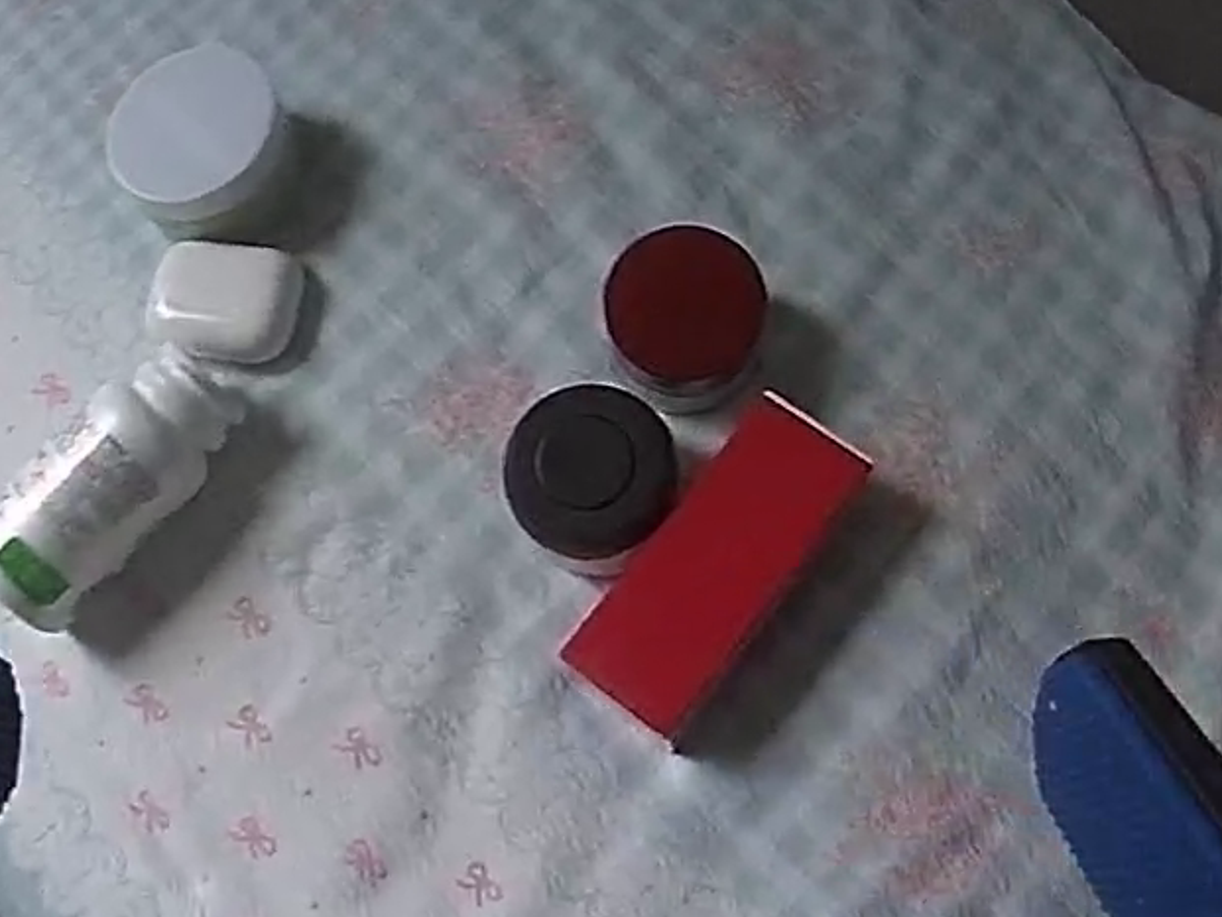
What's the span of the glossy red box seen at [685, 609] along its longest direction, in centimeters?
Maybe 10.2 cm.
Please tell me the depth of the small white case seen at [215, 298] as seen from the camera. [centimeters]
42.8 cm.
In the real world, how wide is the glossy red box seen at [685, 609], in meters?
That'd be about 0.040 m.
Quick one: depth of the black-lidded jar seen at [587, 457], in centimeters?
That's 35.8 cm.
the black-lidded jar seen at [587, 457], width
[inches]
I'd estimate 2.1 in.
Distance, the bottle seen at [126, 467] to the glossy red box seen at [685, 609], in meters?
approx 0.185 m
